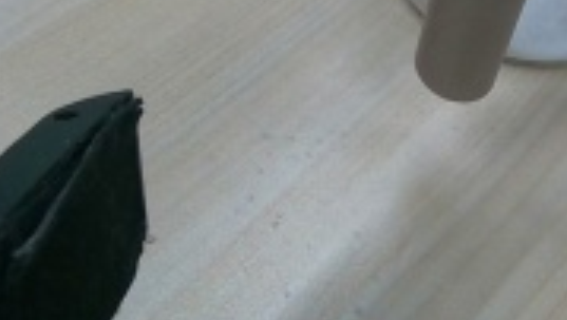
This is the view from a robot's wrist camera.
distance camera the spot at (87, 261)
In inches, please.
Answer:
3.2 in.
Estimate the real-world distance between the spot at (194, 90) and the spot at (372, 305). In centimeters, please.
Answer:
6.8 cm.
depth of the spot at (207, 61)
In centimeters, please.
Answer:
17.7 cm.
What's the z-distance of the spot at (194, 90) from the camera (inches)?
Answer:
6.8 in.
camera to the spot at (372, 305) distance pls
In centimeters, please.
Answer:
14.3 cm.
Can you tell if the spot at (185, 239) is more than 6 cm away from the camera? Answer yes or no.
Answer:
Yes.
